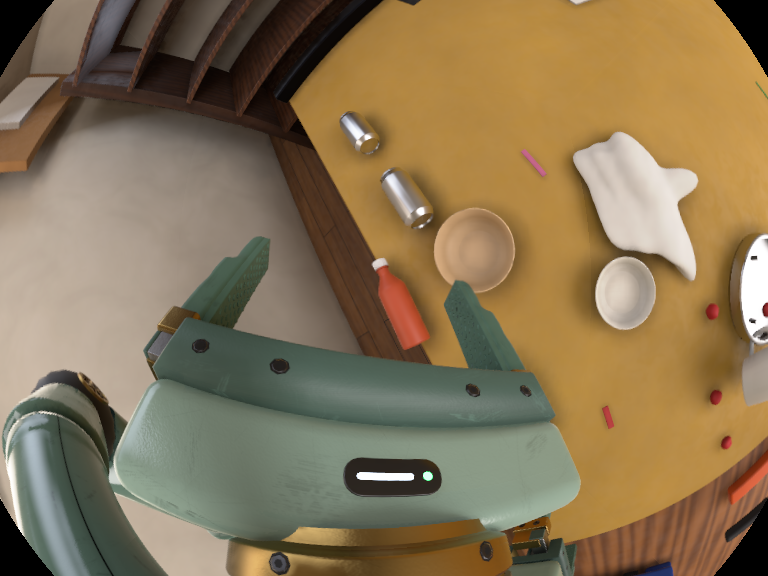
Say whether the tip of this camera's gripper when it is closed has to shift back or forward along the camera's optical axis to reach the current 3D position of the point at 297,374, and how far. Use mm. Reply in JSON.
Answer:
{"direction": "back", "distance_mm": 96}

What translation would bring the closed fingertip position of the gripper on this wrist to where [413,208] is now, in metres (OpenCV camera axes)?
(0.063, -0.128, 0.286)

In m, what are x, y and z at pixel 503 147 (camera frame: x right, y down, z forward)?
(0.212, -0.249, 0.389)

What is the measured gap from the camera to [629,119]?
0.793ft

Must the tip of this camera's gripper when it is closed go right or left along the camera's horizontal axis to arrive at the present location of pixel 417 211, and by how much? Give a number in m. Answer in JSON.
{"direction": "right", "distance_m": 0.070}

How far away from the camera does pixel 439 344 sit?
1.606 feet

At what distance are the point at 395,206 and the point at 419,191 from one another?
0.171 feet

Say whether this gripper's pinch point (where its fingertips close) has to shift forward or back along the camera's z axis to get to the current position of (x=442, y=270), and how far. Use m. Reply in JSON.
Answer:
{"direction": "forward", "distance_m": 0.283}

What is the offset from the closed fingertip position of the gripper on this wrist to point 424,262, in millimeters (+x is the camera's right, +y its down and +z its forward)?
(90, -40, 346)

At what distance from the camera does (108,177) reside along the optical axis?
0.764m

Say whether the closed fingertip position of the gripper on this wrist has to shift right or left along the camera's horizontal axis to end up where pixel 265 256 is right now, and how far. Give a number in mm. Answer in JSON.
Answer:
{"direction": "left", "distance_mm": 52}

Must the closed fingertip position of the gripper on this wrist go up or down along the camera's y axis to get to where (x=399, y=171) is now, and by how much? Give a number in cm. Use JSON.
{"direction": "up", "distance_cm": 20.9}

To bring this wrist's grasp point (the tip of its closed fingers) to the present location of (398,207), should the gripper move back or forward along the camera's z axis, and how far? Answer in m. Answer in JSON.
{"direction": "forward", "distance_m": 0.306}

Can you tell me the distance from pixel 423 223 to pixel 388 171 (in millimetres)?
120

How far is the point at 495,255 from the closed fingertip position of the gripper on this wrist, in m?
0.331

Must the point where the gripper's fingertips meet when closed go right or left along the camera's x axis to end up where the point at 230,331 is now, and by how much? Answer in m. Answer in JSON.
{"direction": "left", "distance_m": 0.027}

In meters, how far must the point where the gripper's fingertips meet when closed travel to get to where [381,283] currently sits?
0.348

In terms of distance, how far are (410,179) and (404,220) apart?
0.272 ft

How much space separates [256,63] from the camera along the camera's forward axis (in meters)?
1.012

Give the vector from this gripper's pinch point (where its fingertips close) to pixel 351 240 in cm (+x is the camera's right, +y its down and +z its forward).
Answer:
(-18.4, -27.9, 142.1)
